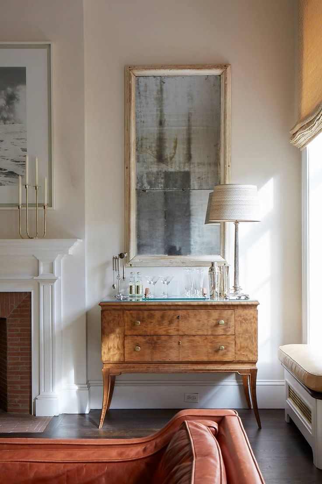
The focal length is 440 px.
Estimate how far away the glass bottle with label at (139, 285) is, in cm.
349.0
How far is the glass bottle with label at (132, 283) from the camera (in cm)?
348.2
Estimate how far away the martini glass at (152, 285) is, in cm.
368.4
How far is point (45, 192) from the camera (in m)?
3.60
